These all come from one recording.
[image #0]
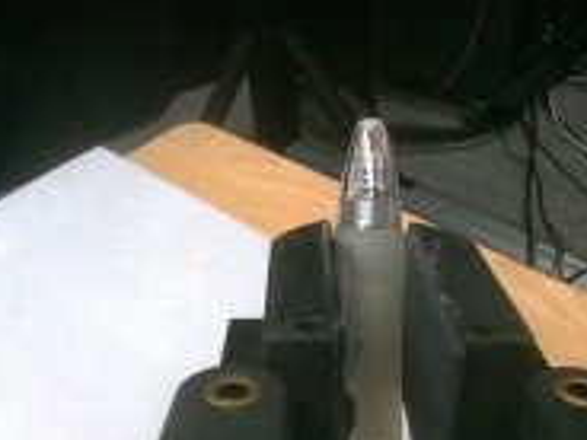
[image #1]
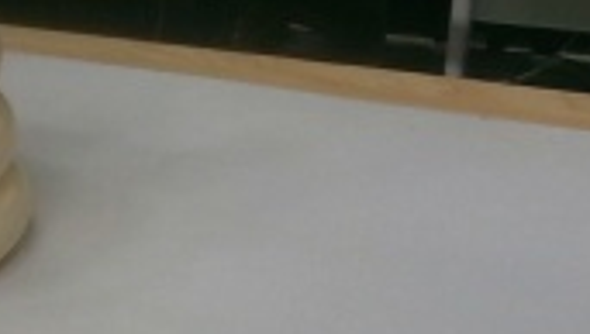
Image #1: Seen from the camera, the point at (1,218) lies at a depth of 283 millimeters.
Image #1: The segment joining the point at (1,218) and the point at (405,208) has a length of 170 millimeters.
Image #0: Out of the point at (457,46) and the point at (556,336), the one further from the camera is the point at (457,46).
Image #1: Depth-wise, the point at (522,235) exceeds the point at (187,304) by 41 millimeters.
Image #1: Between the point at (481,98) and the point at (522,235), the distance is 187 millimeters.
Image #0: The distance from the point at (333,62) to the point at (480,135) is 412 millimeters.
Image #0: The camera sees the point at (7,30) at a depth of 767 millimeters.
